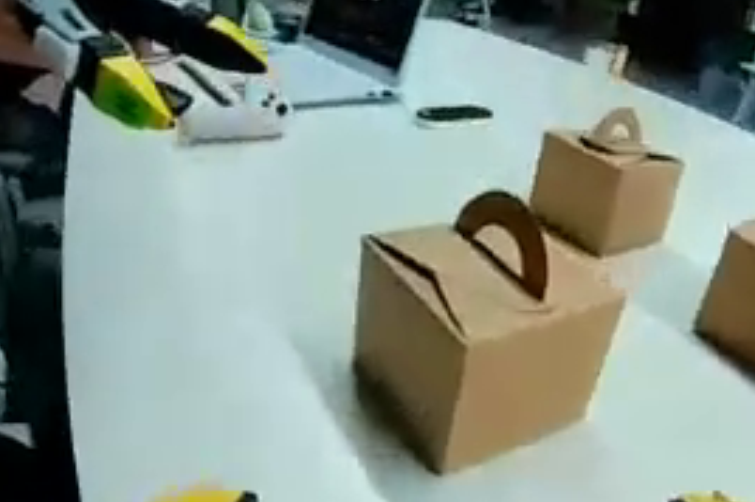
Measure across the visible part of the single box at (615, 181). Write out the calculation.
Actual size ≈ 12.9 cm
Edge pixels: (539, 161), (675, 198)
Size in pixels = √((675 - 539)² + (198 - 161)²) = 141 px
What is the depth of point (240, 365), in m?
0.310
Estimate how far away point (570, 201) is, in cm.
51.3
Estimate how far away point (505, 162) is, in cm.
68.5
